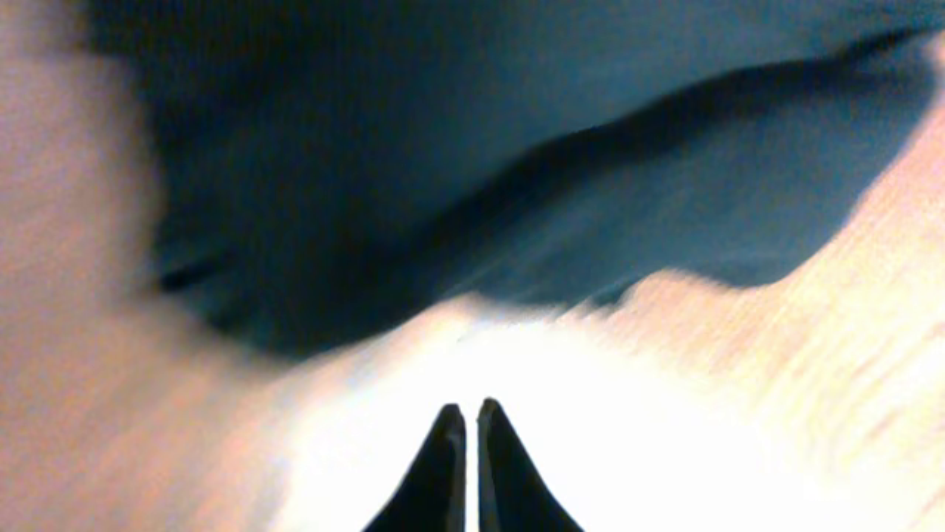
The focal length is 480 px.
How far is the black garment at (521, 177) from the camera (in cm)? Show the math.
Real size: about 25.3 cm
Endpoints: (164, 177), (874, 177)
Apparent size = 874 - 164 = 710 px
Depth = focal length * real size / apparent size = 480 * 25.3 / 710 = 17.1 cm
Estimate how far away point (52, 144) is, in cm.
13.2
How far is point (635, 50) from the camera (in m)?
0.162
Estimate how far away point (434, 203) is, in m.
0.156
